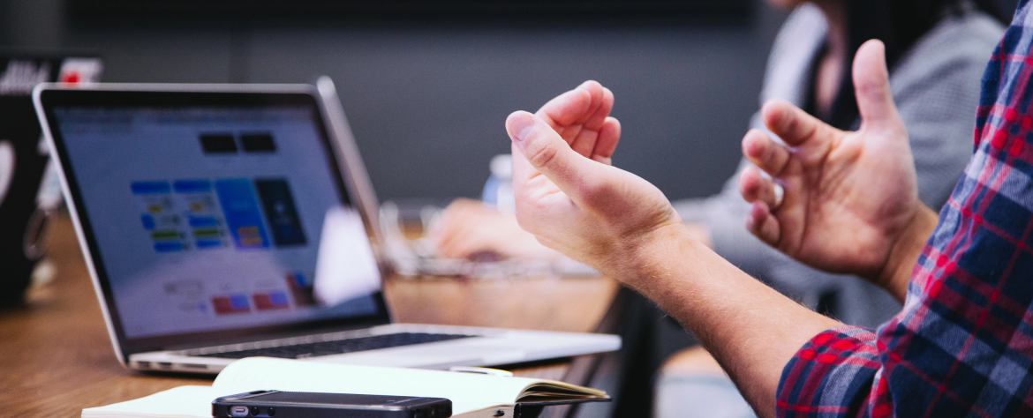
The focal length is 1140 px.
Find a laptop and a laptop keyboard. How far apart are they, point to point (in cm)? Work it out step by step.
Laptop: pixel (244, 231), depth ~ 74.2 cm
Laptop keyboard: pixel (338, 345), depth ~ 71.0 cm
Difference in the image plane ~ 9.7 cm
Depth difference = 74.2 - 71.0 = 3.2 cm
Total distance = sqrt(difference in the image plane**2 + depth difference**2) = sqrt(9.7**2 + 3.2**2) = 10.2 cm
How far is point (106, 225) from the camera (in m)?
0.685
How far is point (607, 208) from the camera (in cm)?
59.5
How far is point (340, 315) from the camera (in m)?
0.766
